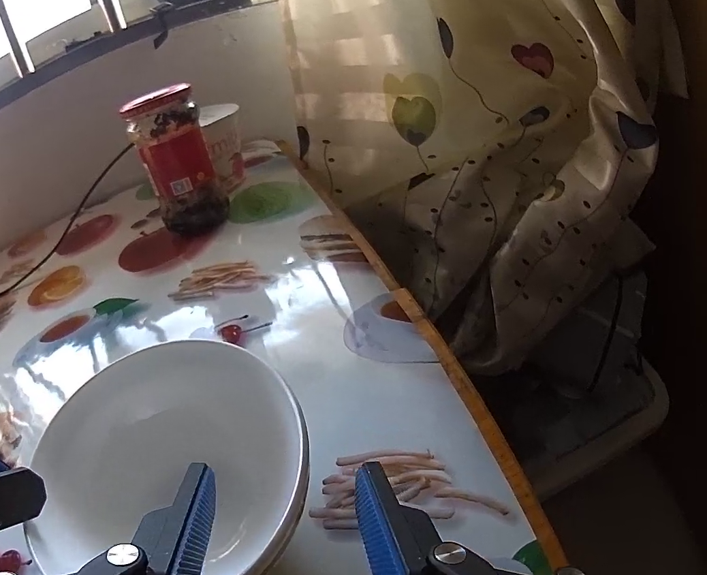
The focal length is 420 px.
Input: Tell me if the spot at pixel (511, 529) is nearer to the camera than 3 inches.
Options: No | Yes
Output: No
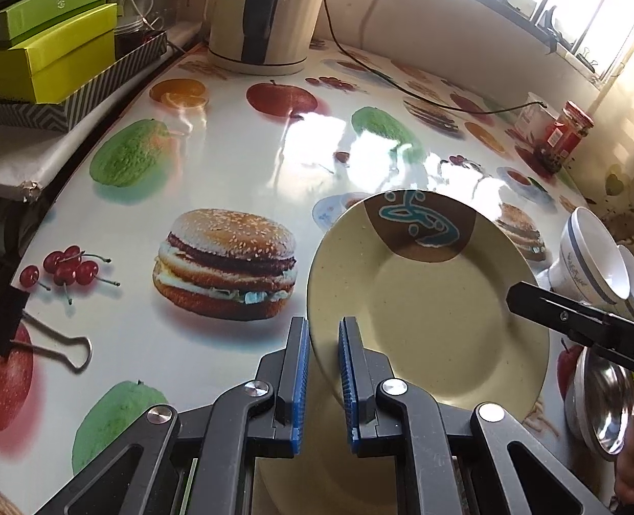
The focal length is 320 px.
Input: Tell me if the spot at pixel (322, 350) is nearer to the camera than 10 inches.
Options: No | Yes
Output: Yes
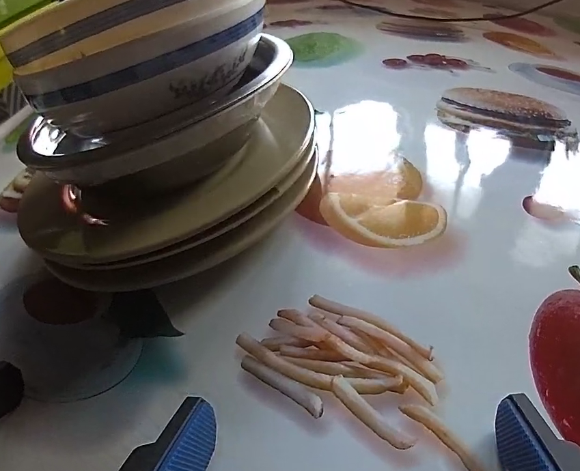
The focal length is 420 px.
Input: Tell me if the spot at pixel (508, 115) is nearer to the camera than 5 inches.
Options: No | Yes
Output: No
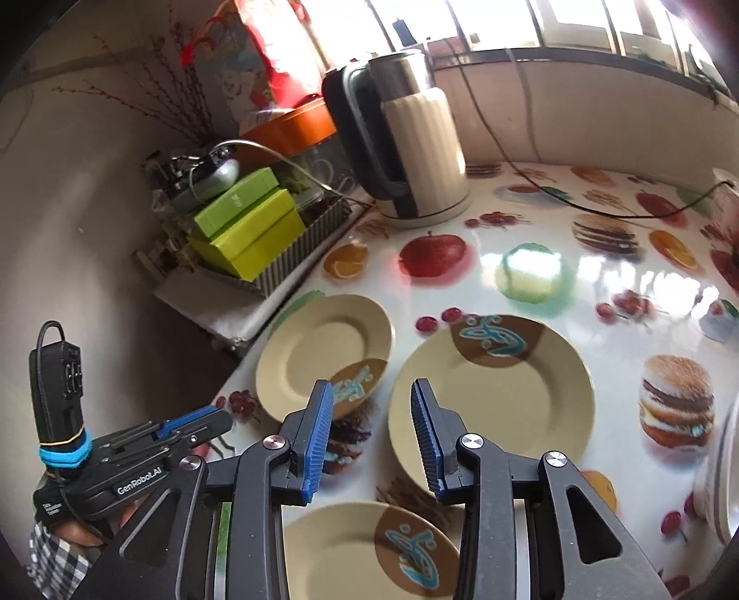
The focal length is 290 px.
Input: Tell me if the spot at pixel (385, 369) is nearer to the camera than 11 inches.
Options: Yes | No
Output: Yes
